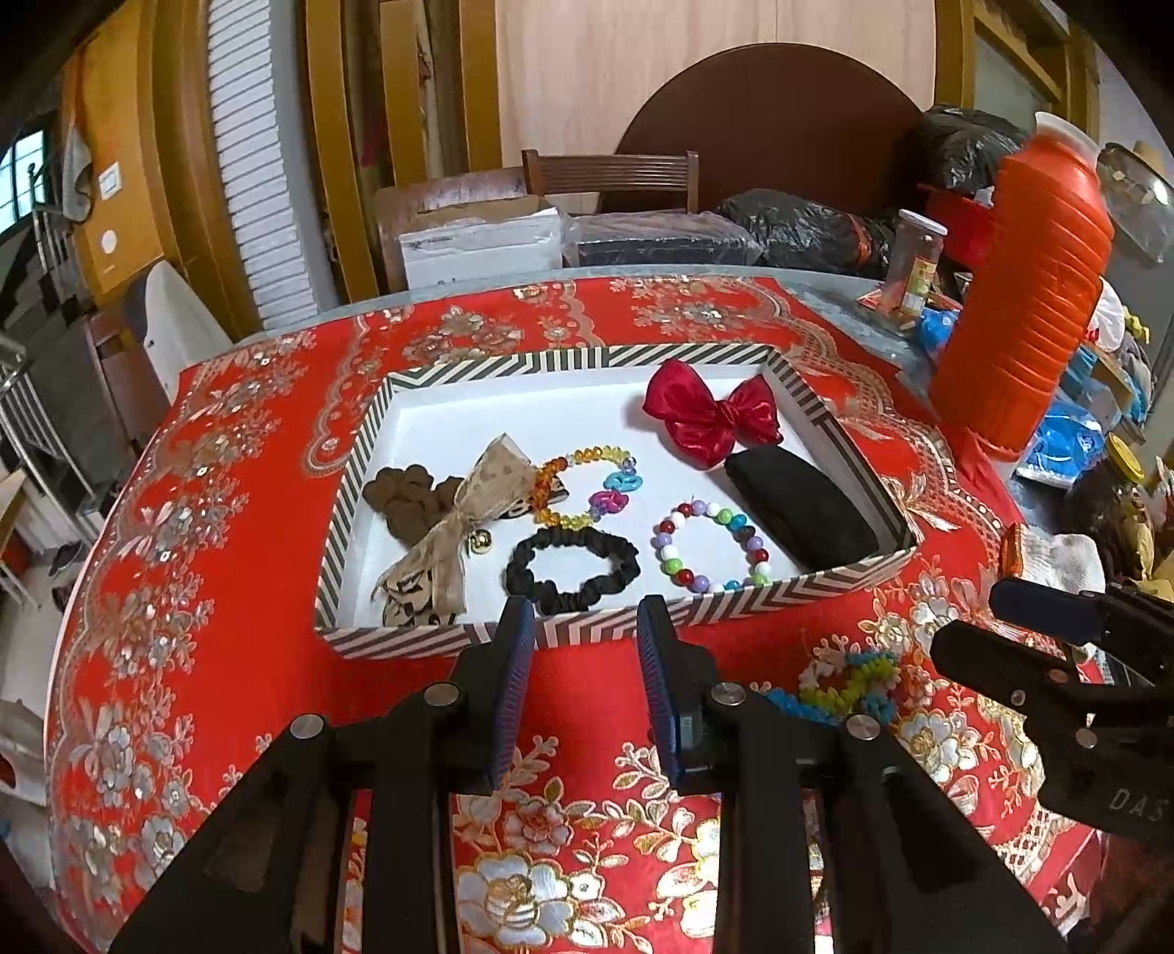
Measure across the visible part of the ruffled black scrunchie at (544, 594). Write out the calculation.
Physical span ≈ 6.9 cm
Edges: (505, 575), (636, 563)
Span in the image = √((636 - 505)² + (575 - 563)²) = 132 px
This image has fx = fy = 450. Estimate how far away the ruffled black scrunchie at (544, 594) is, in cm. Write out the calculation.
Depth = focal length × physical span / span in the image = 450 × 6.9 / 132 = 23.5 cm
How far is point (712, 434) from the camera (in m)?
0.308
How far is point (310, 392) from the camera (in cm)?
39.1
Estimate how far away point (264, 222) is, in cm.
73.3
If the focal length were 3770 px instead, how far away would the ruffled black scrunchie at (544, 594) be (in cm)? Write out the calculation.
Depth = focal length × physical span / span in the image = 3770 × 6.9 / 132 = 197.1 cm
